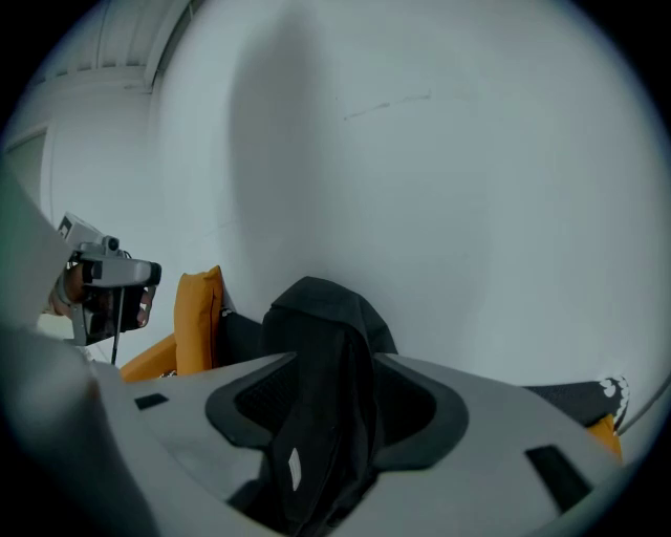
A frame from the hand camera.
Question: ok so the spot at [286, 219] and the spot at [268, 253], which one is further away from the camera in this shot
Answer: the spot at [268, 253]

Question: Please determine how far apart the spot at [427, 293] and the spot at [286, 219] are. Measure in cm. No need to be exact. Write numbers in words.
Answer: twenty-three centimetres

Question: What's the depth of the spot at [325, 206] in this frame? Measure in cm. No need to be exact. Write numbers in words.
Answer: twenty centimetres

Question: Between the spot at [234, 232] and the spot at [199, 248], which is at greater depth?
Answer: the spot at [199, 248]

